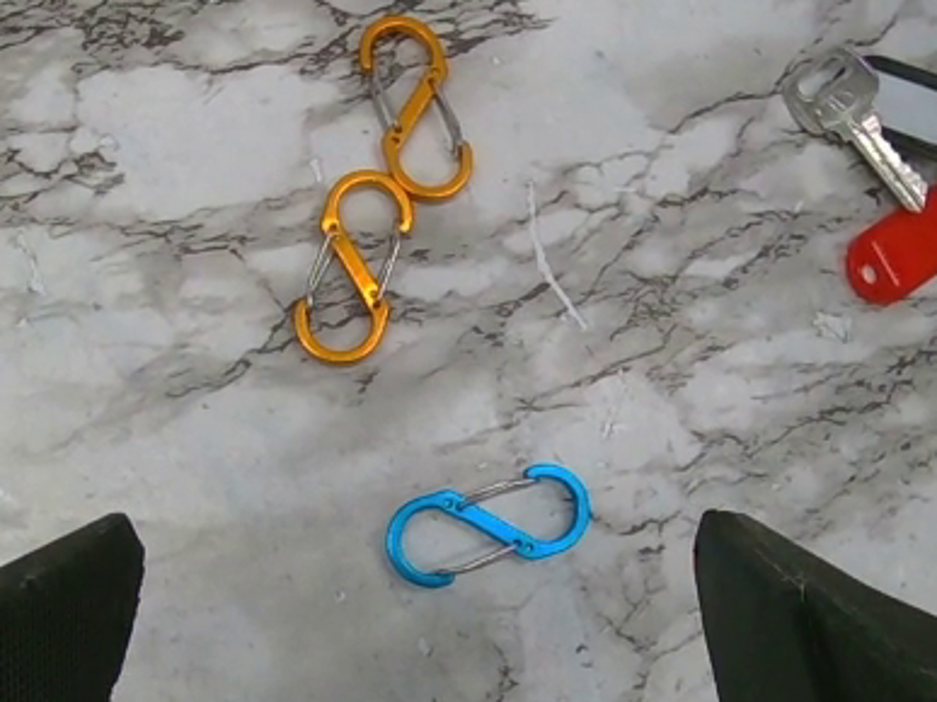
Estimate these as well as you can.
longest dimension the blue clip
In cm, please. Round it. 5 centimetres.
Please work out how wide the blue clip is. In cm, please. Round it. 2 centimetres.
